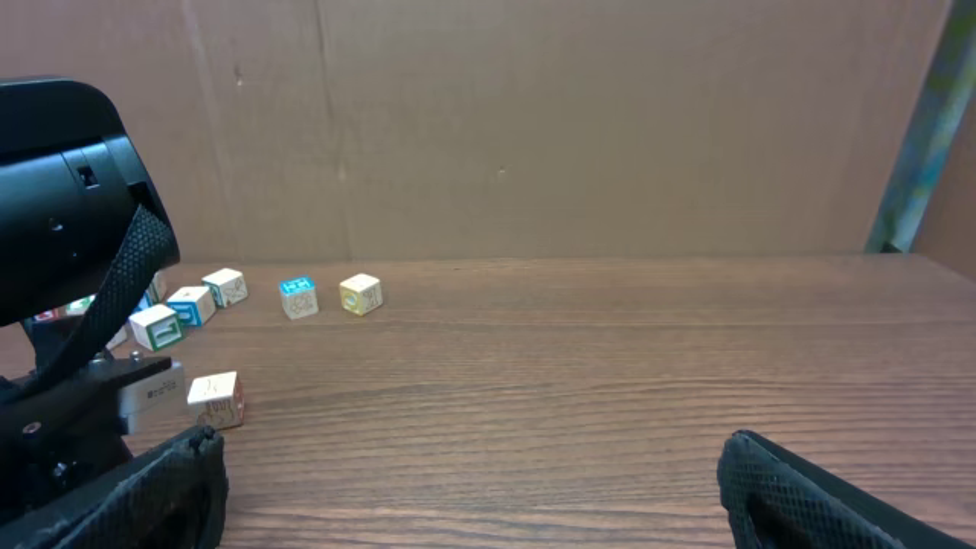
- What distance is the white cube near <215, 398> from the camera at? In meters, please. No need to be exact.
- 0.35 meters
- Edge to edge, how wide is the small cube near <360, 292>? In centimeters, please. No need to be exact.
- 4 centimeters
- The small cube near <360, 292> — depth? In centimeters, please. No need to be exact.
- 50 centimeters
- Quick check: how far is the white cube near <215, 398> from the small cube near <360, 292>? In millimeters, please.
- 180 millimeters
